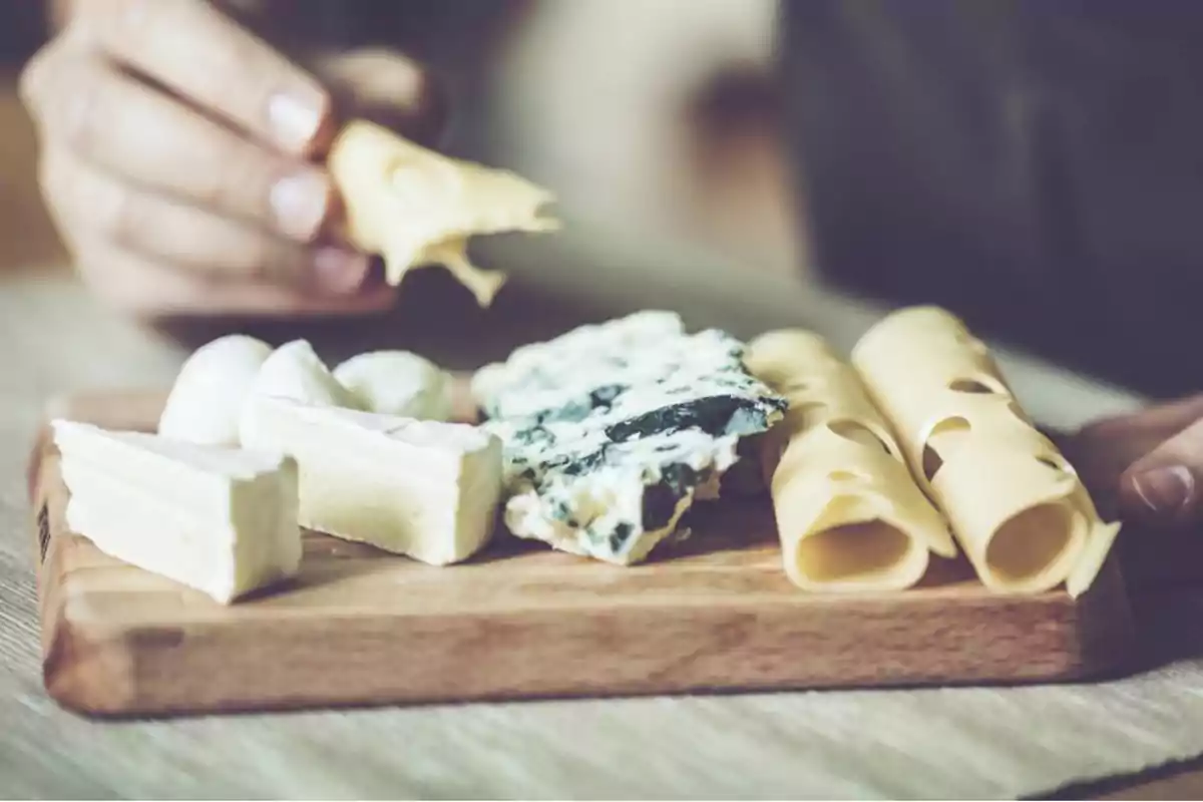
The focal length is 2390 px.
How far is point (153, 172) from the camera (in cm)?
76.5
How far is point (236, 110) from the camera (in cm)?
73.8
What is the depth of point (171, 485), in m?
0.539
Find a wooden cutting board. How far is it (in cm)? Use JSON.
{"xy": [527, 621], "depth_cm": 54.1}
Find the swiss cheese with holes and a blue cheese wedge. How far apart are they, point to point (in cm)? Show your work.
Swiss cheese with holes: at (981, 456), depth ≈ 57.3 cm
Blue cheese wedge: at (619, 432), depth ≈ 58.5 cm
Difference across the image ≈ 8.7 cm
Depth difference = 58.5 − 57.3 = 1.2 cm
Distance = √(difference across the image² + depth difference²) = √(8.7² + 1.2²) = 8.8 cm
